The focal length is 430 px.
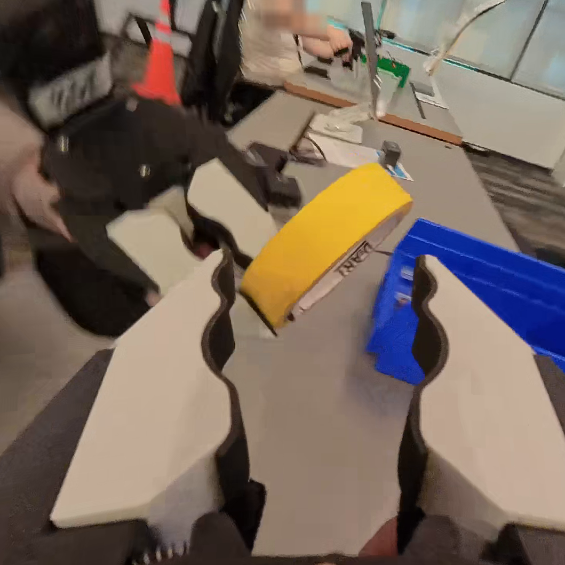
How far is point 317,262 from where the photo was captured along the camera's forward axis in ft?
0.574

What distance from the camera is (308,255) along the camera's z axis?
17.6cm

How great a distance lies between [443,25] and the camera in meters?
4.305

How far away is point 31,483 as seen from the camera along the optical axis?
0.068 m

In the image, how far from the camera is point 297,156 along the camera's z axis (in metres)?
1.112

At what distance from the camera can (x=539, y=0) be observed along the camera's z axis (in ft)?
13.213

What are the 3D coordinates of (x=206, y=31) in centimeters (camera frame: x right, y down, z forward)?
(-31.4, -109.0, 195.7)

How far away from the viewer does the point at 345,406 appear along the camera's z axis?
1.302ft

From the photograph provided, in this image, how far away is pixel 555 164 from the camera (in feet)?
15.351

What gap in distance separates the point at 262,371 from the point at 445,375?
0.341m

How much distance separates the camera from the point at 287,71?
2.110m

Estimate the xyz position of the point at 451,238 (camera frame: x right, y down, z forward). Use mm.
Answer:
(224, -57, 544)

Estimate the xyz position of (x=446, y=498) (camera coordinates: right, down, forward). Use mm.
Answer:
(27, 35, 65)
